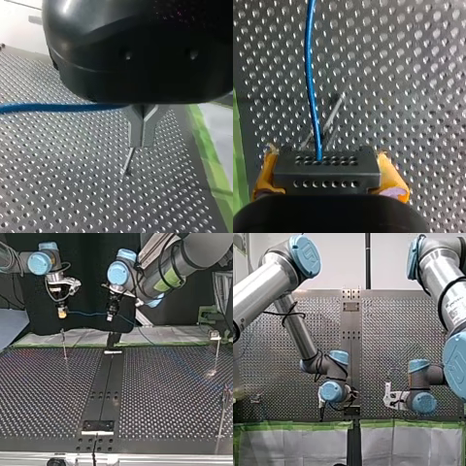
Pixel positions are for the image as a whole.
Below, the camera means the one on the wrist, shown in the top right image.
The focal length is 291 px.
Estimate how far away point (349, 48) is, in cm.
36.6
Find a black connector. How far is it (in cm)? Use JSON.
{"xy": [327, 167], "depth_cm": 11.7}
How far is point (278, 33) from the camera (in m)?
0.378
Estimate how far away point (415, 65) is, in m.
0.358
